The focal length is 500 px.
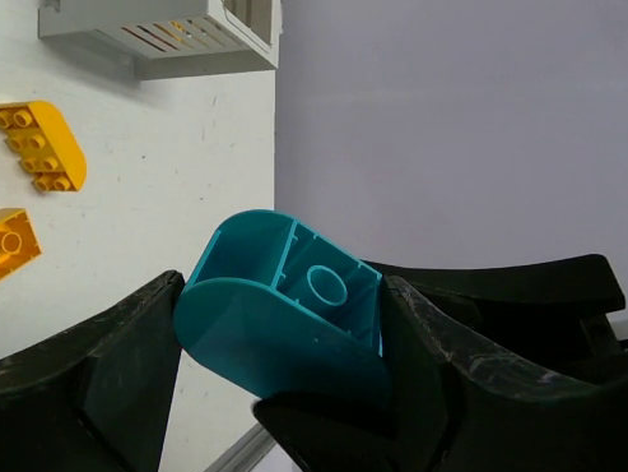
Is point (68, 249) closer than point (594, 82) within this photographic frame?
Yes

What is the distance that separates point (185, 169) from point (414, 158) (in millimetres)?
340

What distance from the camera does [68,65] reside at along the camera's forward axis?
0.349m

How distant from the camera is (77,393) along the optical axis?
78 mm

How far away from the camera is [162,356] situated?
4.92 inches

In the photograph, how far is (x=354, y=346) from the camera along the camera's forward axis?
0.125m

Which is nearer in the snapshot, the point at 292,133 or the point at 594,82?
the point at 594,82

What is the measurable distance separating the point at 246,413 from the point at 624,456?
650 millimetres

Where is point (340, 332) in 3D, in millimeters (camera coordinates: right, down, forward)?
(6, 23, 123)

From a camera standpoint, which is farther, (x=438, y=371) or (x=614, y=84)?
(x=614, y=84)

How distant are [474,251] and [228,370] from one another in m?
0.597

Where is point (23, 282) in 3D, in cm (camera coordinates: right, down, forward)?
(-19.1, 3.1, 32.2)

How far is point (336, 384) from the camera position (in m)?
0.134

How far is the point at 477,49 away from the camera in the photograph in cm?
66.8

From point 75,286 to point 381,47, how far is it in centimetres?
53.2

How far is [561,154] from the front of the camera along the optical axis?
643 millimetres

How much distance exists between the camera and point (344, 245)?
73.9 centimetres

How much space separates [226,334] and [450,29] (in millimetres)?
661

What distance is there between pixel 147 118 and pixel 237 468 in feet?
1.409

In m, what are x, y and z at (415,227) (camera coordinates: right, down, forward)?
(0.142, -0.012, 0.706)

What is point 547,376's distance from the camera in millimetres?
76

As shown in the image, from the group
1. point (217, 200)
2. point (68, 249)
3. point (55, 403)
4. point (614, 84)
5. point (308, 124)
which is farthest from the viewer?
point (308, 124)

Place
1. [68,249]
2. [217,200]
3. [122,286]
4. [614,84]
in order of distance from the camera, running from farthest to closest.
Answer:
[614,84], [217,200], [122,286], [68,249]
